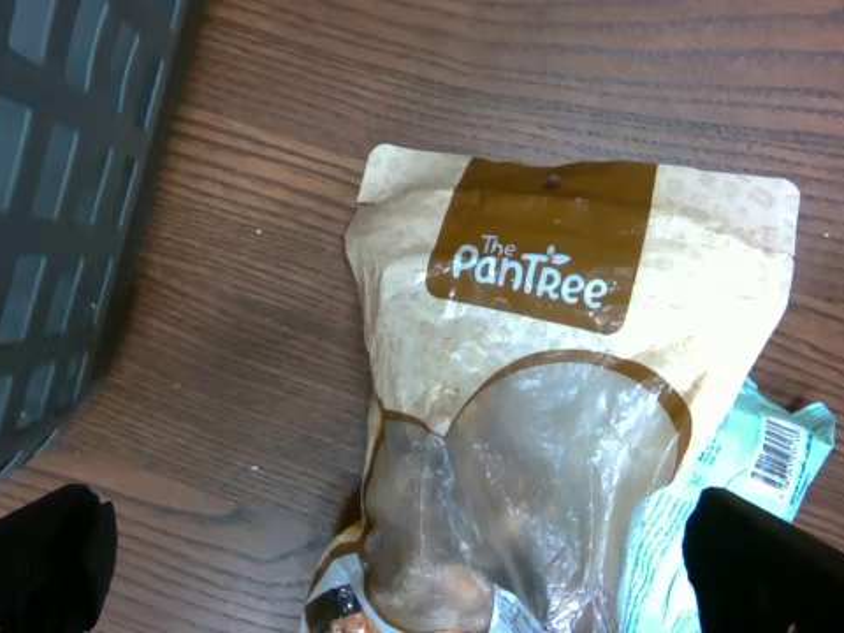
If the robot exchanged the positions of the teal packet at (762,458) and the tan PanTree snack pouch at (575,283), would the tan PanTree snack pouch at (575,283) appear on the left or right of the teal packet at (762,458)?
right

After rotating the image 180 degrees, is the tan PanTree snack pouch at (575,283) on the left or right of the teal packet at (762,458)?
right

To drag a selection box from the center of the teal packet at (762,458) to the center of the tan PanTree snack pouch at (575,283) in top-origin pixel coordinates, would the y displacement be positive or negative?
negative

